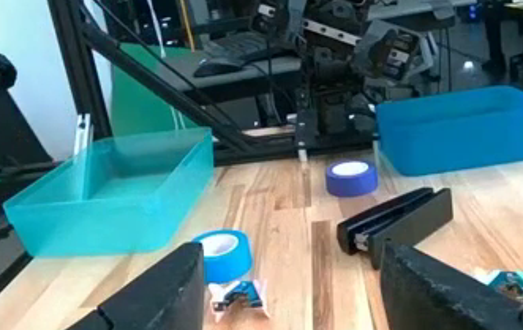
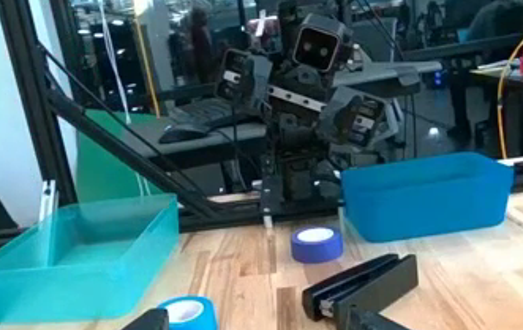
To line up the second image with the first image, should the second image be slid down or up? Up.
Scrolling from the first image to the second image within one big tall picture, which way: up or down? Up.
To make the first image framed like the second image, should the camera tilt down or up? Up.
